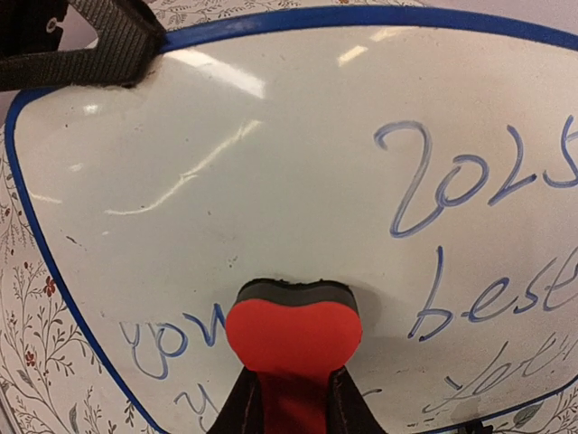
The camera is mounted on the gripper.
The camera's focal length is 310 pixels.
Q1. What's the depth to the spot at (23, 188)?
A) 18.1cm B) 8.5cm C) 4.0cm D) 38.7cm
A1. B

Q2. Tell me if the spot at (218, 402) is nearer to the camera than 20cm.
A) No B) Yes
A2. B

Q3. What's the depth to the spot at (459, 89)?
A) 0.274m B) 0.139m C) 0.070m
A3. C

